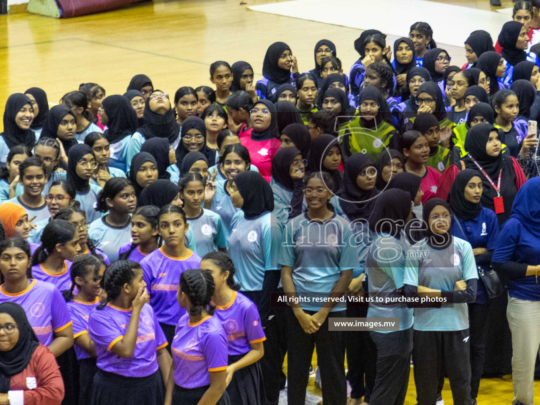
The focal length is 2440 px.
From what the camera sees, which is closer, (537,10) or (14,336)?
(14,336)

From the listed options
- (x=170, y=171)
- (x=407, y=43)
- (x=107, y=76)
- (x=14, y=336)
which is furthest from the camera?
(x=107, y=76)

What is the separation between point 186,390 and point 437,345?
8.05 feet

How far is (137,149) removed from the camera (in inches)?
739

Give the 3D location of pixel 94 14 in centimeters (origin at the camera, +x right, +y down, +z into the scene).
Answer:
(-299, -320, 4170)

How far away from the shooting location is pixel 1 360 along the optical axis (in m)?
11.7

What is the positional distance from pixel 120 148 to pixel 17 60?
15308 mm

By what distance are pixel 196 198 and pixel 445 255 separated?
5.15 ft

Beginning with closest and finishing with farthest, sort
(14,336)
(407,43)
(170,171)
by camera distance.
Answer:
1. (14,336)
2. (170,171)
3. (407,43)

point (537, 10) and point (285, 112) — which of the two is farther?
point (537, 10)

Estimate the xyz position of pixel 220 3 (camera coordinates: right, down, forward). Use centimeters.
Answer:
(-90, -357, 4394)

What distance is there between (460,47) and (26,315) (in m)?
24.3

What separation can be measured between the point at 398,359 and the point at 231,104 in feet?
19.9

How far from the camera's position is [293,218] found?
1551 centimetres

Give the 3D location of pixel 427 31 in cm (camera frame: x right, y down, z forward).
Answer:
(160, -174, 2478)

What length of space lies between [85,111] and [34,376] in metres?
8.27

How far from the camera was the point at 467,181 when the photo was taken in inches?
612

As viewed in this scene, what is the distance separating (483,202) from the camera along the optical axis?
1652cm

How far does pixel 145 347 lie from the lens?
492 inches

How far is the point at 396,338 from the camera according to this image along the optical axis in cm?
1439

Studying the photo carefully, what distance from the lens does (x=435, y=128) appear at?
1774cm

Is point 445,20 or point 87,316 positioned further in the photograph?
point 445,20

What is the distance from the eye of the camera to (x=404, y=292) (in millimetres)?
14336
